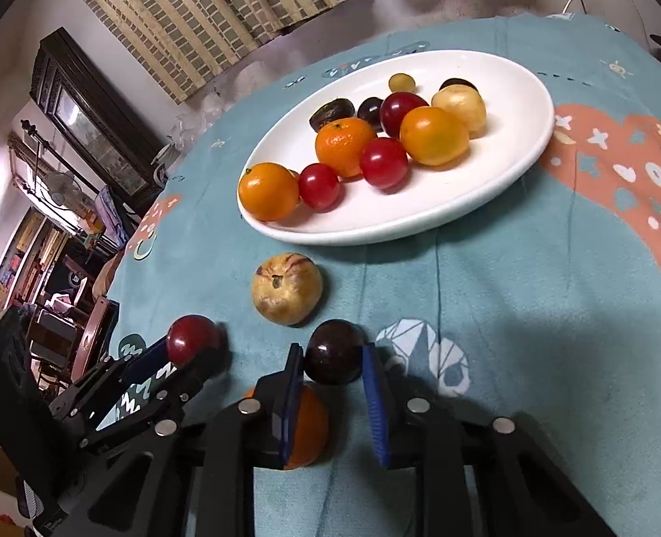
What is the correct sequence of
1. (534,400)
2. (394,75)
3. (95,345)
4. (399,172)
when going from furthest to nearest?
(95,345)
(394,75)
(399,172)
(534,400)

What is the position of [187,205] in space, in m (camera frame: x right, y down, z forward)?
(-0.205, -0.092, 0.365)

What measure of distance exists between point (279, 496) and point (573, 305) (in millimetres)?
166

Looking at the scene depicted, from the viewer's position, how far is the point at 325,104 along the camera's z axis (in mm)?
248

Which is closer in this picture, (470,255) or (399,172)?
(470,255)

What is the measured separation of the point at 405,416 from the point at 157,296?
0.970 ft

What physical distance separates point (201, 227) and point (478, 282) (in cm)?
28.8

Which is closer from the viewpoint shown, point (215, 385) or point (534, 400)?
point (534, 400)

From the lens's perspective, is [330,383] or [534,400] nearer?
[534,400]

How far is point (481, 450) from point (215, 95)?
141.8cm

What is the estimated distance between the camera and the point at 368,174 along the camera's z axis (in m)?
0.165

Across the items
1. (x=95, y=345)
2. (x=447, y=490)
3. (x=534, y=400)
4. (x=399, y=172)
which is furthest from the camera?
(x=95, y=345)

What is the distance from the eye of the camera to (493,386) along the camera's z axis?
9.3 centimetres

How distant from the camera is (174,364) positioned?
165 millimetres

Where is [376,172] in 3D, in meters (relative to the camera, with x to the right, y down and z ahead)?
(0.027, -0.057, 0.161)

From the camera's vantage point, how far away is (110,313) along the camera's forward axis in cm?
32.6

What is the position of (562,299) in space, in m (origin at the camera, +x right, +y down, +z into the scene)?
(0.101, 0.012, 0.093)

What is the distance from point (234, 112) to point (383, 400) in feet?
2.187

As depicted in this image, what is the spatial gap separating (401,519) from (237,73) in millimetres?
1328

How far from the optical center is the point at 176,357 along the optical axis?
6.32 inches

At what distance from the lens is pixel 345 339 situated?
120mm

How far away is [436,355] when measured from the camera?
11.2cm

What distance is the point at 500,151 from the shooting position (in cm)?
14.5
